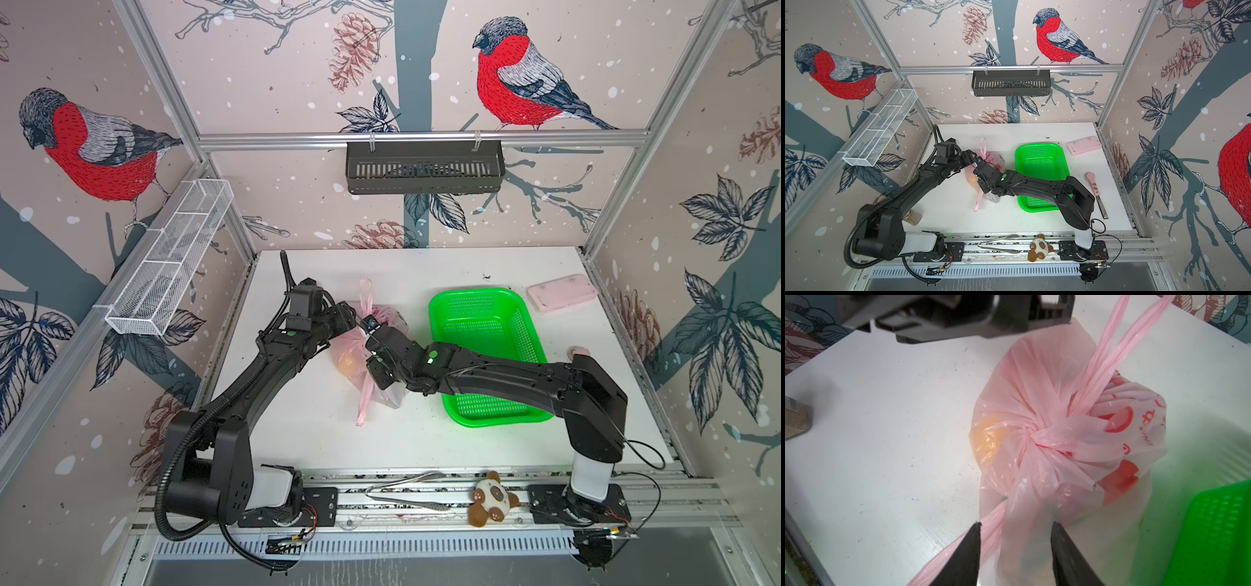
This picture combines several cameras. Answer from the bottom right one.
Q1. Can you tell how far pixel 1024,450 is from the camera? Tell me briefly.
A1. Estimated at 5.4 inches.

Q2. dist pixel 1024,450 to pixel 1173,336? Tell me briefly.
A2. About 15.9 inches.

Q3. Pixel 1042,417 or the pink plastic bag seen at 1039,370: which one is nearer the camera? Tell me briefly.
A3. Pixel 1042,417 is the nearer one.

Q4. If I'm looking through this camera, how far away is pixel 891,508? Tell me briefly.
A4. It's 8.6 inches away.

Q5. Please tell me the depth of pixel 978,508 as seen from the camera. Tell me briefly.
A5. That's 8.7 inches.

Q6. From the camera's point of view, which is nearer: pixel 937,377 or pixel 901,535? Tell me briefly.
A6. I'd say pixel 901,535.

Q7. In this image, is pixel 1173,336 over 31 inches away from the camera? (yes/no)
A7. no

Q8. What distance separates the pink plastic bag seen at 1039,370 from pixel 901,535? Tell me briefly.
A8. Roughly 9.9 inches.

